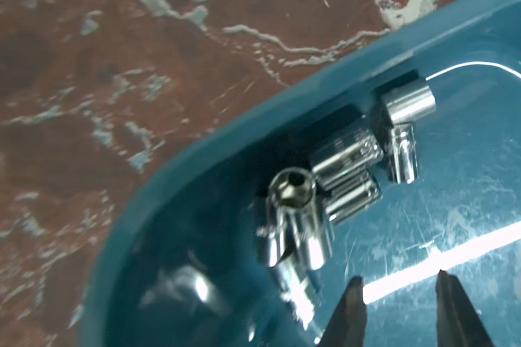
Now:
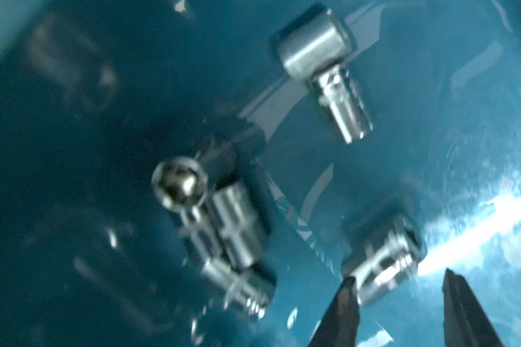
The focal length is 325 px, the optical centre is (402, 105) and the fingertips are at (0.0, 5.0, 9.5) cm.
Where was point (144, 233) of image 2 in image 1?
[233, 228]
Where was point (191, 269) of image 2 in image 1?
[255, 265]
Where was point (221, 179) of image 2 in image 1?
[318, 189]
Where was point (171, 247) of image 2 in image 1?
[244, 245]
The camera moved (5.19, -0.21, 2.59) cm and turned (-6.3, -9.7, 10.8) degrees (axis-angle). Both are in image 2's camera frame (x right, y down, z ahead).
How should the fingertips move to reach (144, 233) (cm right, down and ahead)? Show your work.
Same point in image 1: (233, 228)
Lens distortion: small
With the camera's turn undone = (233, 228) rotated by (6.3, 9.7, -10.8) degrees = (322, 204)
Shift in x = 322 - 144 = 178 px
Pixels from centre = 322 - 402 = -80 px
Depth = (focal length · move right - pixels from centre · move ahead) / shift = (325 · 5.19 - (-80) · 2.59) / 178 = (1686.75 - (-207.2)) / 178 = 1893.95 / 178 = 10.6 cm
Right of the camera ≈ -8.4 cm
Down from the camera ≈ 3.9 cm
From the fingertips = (right, down, depth) - fingertips = (-8.4, 3.9, 10.6) - (0.0, 5.0, 9.5) = (-8.4, -1.1, 1.1) cm
Between the fingers? no
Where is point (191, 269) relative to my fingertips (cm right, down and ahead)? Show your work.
Same point in image 1: (255, 265)
Lens distortion: small
With the camera's turn undone = (255, 265) rotated by (6.3, 9.7, -10.8) degrees = (348, 233)
Shift in x = 348 - 191 = 157 px
Pixels from centre = 348 - 402 = -54 px
Depth = (focal length · move right - pixels from centre · move ahead) / shift = (325 · 5.19 - (-54) · 2.59) / 157 = (1686.75 - (-139.86)) / 157 = 1826.61 / 157 = 11.6 cm
Right of the camera ≈ -7.5 cm
Down from the camera ≈ 5.5 cm
From the fingertips = (right, down, depth) - fingertips = (-7.5, 5.5, 11.6) - (0.0, 5.0, 9.5) = (-7.5, 0.5, 2.1) cm
Between the fingers? no
